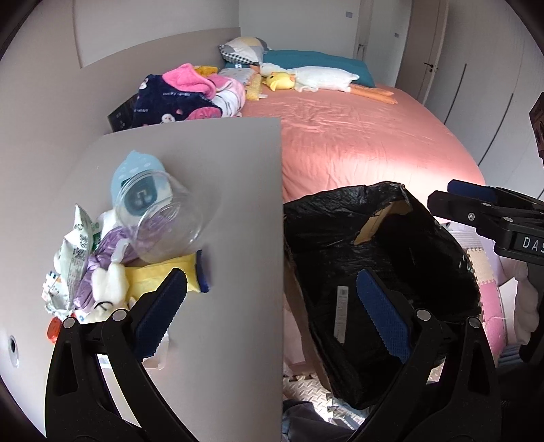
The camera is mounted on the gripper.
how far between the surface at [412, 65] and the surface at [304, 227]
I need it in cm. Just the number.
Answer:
309.3
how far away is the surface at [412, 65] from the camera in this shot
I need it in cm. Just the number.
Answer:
180.1
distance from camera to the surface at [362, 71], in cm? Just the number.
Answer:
142.8
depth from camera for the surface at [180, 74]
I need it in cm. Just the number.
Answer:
48.3
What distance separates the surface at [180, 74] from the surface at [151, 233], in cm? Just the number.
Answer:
53.9
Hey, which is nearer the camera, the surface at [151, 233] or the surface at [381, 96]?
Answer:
surface at [151, 233]
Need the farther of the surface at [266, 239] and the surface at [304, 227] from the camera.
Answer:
surface at [304, 227]
